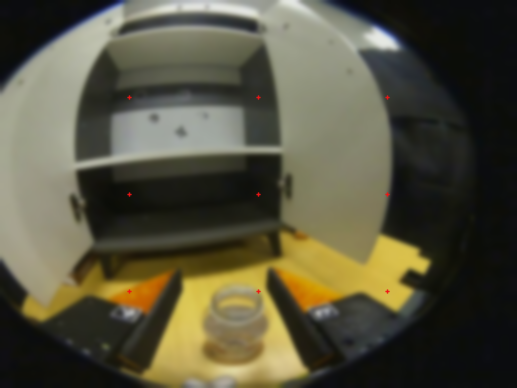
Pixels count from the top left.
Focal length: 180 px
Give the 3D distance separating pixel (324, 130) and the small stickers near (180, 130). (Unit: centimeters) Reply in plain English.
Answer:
Somewhere around 44.2 centimeters.
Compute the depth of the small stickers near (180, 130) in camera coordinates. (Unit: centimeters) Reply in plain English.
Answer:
Its depth is about 48.7 centimeters.
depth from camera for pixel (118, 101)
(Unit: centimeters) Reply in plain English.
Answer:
I'd say 35.2 centimeters.
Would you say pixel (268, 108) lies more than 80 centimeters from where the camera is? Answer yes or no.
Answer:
No
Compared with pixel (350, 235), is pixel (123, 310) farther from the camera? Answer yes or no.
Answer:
No
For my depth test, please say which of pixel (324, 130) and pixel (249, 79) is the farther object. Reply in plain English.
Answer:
Looks like pixel (249, 79).
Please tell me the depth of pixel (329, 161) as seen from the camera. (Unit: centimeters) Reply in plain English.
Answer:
Its depth is about 26.7 centimeters.
